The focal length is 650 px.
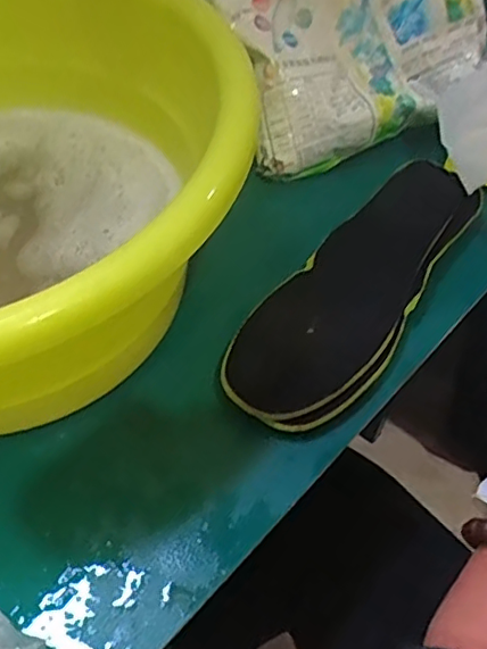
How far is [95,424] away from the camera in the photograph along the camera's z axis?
437 mm

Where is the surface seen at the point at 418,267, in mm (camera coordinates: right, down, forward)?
(132, -41, 517)

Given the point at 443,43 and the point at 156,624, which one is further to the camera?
the point at 443,43

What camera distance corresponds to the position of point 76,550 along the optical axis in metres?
0.389

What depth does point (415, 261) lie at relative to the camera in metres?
0.521

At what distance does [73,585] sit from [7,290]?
0.210 metres

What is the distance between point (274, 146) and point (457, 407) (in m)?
0.755

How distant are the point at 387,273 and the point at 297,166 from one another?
14.2cm

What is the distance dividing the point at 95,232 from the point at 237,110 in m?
0.155

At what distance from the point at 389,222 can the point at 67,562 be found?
343 millimetres

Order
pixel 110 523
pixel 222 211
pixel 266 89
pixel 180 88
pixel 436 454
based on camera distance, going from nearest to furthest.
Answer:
pixel 222 211, pixel 110 523, pixel 180 88, pixel 266 89, pixel 436 454

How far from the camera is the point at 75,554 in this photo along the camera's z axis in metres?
0.387

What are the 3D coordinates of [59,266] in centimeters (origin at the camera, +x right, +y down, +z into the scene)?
(-13.4, -4.1, 46.5)

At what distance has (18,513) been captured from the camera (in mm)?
403

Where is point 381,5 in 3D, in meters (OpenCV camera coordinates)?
(0.112, -0.263, 0.585)

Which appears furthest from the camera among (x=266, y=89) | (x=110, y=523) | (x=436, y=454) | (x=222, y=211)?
(x=436, y=454)

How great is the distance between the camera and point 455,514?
121.6cm

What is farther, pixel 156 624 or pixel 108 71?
pixel 108 71

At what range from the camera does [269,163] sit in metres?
0.581

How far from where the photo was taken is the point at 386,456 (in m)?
1.249

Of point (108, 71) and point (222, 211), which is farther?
point (108, 71)

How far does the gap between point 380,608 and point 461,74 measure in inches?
18.69

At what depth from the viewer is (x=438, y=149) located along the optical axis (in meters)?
0.557
